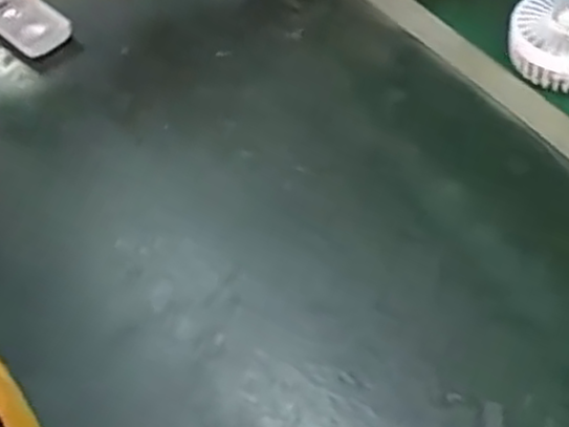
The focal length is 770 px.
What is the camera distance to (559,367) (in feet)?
1.45

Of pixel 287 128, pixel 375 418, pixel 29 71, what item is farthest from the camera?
pixel 29 71

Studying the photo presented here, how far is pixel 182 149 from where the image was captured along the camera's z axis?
1.900 feet

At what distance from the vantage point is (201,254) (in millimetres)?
537

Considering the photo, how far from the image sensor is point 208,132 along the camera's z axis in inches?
23.28

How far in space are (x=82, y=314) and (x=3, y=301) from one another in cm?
6.1

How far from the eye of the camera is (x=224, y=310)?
1.675 ft

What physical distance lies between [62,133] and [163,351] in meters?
0.23

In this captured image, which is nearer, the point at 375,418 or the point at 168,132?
the point at 375,418

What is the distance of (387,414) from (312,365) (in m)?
0.06

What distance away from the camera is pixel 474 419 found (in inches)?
17.21

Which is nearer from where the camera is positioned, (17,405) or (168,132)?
(17,405)

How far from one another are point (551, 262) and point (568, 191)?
6.5cm

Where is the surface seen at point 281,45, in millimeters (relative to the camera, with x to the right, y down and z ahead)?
(-1, -141, 661)

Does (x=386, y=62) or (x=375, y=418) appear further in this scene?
(x=386, y=62)

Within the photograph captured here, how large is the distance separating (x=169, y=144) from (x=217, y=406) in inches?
8.23

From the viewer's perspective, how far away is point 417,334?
1.561ft

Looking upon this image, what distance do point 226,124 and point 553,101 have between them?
10.11 inches

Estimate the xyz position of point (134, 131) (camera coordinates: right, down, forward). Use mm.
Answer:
(-112, -62, 613)

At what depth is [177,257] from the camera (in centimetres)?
53.9

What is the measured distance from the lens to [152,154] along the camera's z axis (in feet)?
1.94

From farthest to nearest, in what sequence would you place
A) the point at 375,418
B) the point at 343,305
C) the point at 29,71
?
the point at 29,71 → the point at 343,305 → the point at 375,418

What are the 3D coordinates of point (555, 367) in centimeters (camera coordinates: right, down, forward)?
(16.3, 9.3, 44.1)
